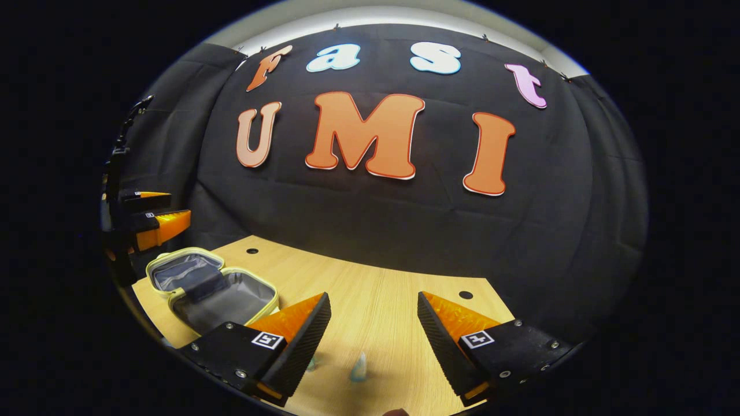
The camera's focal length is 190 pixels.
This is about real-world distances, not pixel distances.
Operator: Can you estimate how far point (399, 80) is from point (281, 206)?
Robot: Around 66.5 cm, point to point.
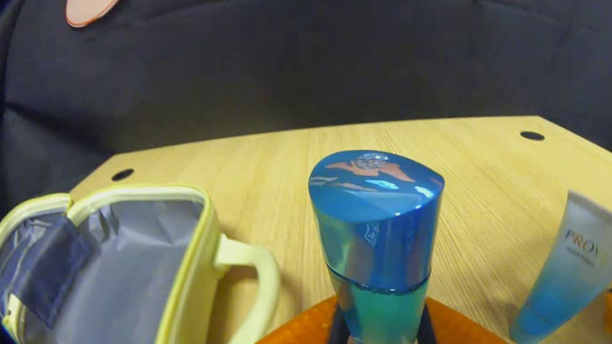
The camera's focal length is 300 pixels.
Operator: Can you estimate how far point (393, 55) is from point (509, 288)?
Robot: Around 50.3 cm, point to point.
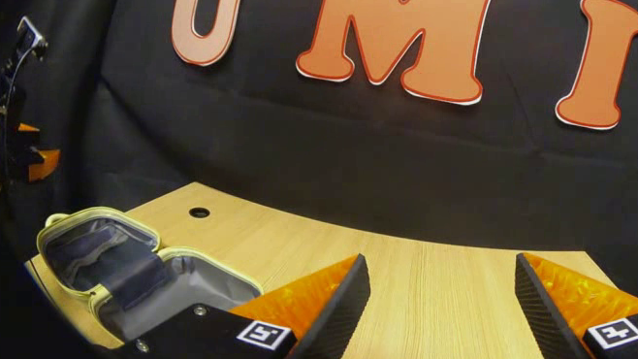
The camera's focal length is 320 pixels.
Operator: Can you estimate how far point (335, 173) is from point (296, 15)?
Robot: Around 37.3 cm, point to point.
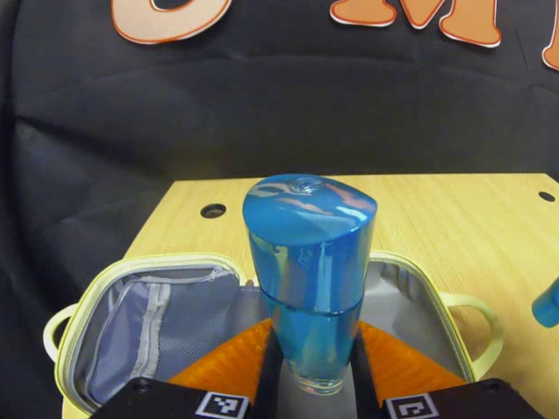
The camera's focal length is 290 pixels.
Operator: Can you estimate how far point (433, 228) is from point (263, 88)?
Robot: Around 47.2 cm, point to point.
